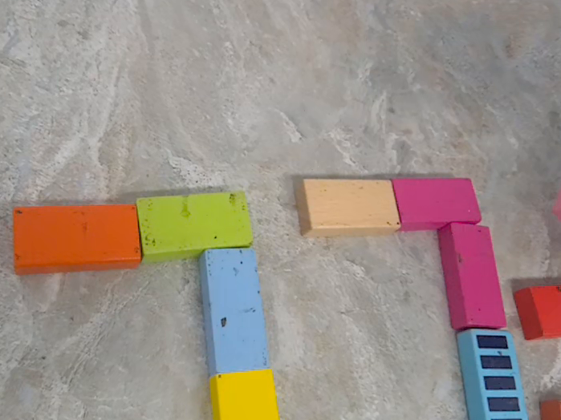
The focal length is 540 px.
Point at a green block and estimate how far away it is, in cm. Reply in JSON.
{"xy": [185, 224], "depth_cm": 28.6}
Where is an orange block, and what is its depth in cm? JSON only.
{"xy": [63, 236], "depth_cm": 26.7}
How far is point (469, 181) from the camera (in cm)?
34.7
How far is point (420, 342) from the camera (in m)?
0.317
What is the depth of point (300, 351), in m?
0.296
